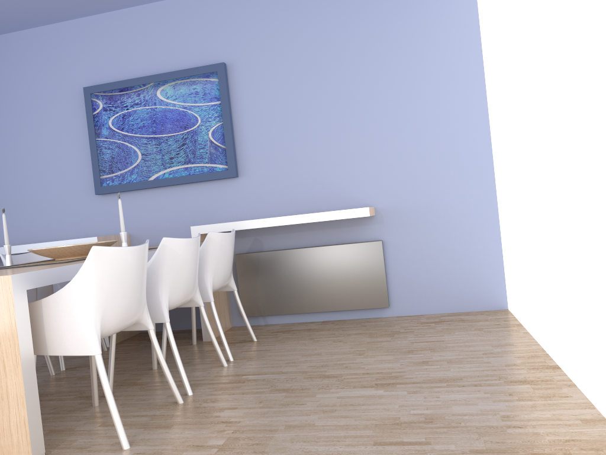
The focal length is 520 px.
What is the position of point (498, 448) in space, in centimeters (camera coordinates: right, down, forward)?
(64, 72, 171)

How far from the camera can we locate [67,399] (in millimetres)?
2750

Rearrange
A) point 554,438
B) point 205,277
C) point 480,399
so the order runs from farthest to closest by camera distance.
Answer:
point 205,277
point 480,399
point 554,438

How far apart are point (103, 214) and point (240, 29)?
6.26 ft

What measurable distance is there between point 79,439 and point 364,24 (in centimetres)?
329

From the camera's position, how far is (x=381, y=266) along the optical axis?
154 inches

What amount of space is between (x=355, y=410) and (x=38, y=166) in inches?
146

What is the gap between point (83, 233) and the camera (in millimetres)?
4515

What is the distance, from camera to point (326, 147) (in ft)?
13.3

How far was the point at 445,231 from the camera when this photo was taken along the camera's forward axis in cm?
388

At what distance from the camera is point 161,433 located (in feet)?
7.02

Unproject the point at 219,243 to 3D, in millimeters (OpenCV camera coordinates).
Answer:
(-521, 98, 3288)

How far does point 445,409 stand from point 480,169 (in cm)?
220

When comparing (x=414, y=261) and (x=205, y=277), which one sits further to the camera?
(x=414, y=261)

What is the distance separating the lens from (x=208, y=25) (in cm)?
420

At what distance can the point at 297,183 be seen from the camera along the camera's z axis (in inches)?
161

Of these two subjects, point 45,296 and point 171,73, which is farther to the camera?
point 171,73

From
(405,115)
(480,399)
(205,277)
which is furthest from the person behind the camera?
(405,115)

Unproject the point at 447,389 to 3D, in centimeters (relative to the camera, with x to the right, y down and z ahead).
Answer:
(63, 71, 230)

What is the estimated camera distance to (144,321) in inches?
96.9

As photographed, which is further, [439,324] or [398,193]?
[398,193]

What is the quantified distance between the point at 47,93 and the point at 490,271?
393 cm

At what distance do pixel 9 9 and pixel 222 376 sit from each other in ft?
11.1
